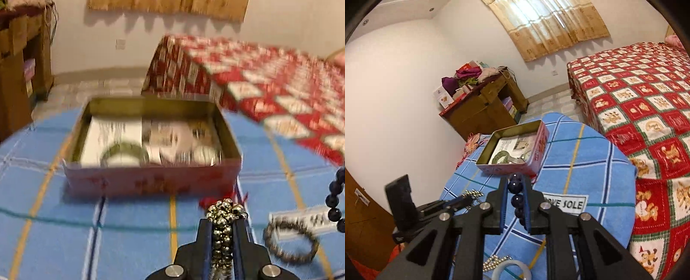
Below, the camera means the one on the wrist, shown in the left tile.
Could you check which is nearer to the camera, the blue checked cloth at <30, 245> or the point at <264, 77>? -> The blue checked cloth at <30, 245> is in front.
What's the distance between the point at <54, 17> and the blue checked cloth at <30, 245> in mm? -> Looks like 2099 mm.
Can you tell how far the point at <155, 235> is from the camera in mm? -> Its depth is about 213 mm.
